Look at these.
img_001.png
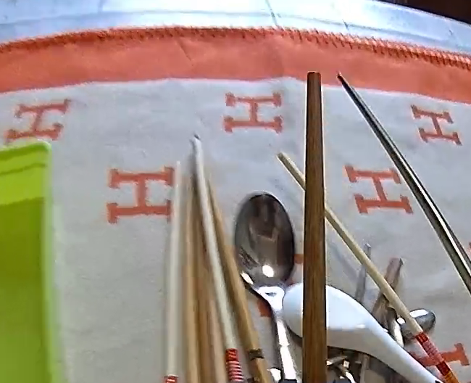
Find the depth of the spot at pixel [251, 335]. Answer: Approximately 23.8 centimeters
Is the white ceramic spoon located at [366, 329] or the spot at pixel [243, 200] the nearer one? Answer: The white ceramic spoon located at [366, 329]
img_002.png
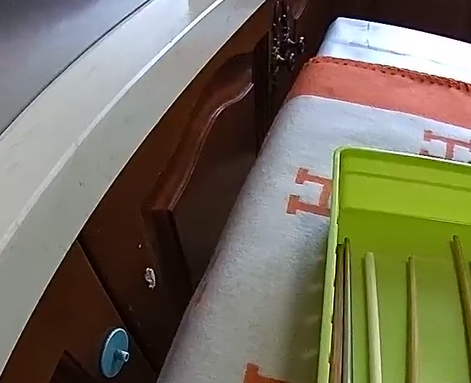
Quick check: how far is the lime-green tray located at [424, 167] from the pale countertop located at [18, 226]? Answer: Approximately 22.1 centimeters
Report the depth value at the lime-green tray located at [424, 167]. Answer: Approximately 25.3 centimeters
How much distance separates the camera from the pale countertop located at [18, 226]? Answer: Approximately 16.5 centimeters
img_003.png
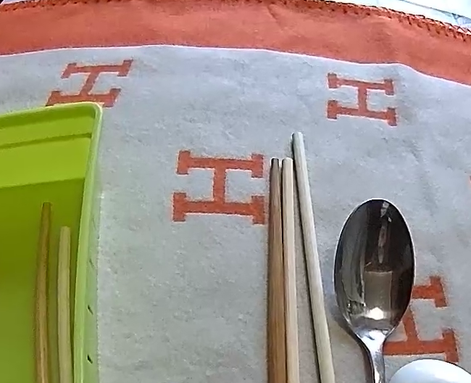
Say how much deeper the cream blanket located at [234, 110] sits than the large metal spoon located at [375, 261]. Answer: Approximately 7.5 centimeters
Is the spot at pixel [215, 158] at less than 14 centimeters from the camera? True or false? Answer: False
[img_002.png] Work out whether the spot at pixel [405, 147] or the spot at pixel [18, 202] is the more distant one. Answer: The spot at pixel [405, 147]
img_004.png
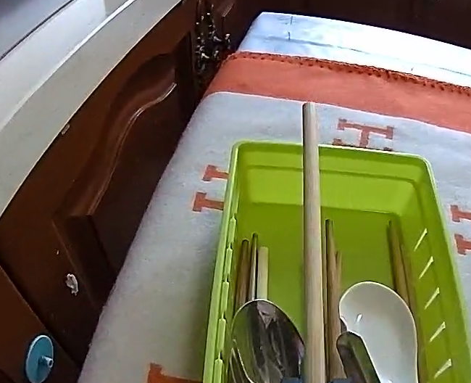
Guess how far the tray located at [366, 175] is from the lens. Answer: Approximately 26.7 centimeters
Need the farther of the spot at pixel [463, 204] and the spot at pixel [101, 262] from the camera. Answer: The spot at pixel [101, 262]
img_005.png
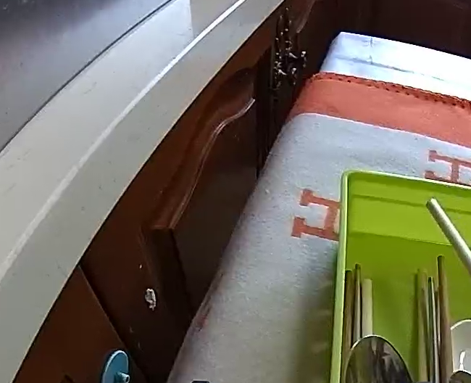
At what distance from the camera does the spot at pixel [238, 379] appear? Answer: Approximately 21.1 centimeters
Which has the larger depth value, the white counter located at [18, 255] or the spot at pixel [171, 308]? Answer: The spot at pixel [171, 308]
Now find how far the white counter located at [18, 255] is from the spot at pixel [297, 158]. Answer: Approximately 22.5 centimeters
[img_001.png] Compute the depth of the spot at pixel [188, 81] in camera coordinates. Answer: Approximately 37.6 centimeters
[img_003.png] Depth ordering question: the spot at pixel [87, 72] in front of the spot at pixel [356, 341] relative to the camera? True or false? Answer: False
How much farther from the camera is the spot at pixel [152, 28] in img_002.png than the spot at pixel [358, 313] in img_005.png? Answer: 5.5 centimeters
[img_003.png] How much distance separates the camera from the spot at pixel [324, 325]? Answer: Approximately 18.5 centimeters
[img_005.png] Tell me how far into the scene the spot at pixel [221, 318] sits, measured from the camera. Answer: Approximately 23.9 centimeters
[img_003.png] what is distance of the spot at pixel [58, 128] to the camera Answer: Approximately 19.9 centimeters
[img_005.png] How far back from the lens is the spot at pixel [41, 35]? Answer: Approximately 21.6 centimeters
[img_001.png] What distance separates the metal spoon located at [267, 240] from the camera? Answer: Approximately 26.6 centimeters
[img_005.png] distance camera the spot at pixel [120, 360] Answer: Approximately 28.9 centimeters
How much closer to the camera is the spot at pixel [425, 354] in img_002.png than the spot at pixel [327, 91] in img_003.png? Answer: 7.4 centimeters
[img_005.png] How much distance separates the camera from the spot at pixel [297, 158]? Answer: Approximately 33.4 centimeters
